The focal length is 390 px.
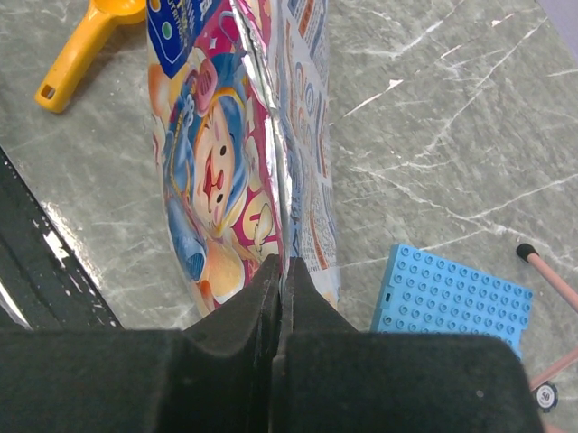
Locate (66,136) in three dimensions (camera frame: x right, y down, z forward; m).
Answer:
(-0.229, -0.082, 0.408)

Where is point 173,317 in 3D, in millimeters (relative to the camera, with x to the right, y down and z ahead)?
(-118, 105, 407)

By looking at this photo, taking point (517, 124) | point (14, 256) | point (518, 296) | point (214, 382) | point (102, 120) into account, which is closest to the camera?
point (214, 382)

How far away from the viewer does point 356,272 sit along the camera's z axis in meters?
0.454

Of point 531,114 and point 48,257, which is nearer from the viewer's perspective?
point 48,257

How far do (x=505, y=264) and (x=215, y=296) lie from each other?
1.377 ft

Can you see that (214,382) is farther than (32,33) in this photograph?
No

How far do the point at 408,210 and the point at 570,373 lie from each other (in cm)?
30.7

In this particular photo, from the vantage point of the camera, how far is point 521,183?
518 mm

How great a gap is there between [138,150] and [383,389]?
1.421 feet

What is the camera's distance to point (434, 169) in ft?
1.616

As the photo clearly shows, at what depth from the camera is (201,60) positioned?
0.764ft

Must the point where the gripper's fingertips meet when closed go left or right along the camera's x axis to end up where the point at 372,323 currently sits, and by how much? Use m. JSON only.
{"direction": "right", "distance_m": 0.097}

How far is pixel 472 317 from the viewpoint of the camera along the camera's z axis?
17.97 inches

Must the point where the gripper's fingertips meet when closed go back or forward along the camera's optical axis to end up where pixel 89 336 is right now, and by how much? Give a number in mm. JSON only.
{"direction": "back", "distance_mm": 116}

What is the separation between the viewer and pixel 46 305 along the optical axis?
0.383 meters

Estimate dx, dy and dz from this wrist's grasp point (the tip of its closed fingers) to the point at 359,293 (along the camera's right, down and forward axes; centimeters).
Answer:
(8.3, 7.1, 30.2)

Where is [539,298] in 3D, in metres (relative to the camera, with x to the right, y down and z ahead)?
(0.329, 0.107, 0.501)

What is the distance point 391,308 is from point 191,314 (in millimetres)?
218

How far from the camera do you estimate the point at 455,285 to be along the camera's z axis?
45.7cm

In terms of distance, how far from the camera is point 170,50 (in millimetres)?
275

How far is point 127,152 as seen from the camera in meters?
0.418

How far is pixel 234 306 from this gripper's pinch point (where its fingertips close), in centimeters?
5.7

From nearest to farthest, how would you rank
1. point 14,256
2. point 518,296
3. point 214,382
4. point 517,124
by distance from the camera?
1. point 214,382
2. point 14,256
3. point 518,296
4. point 517,124

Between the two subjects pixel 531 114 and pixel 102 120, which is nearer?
pixel 102 120

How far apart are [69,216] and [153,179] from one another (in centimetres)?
8.9

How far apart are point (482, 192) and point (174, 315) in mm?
406
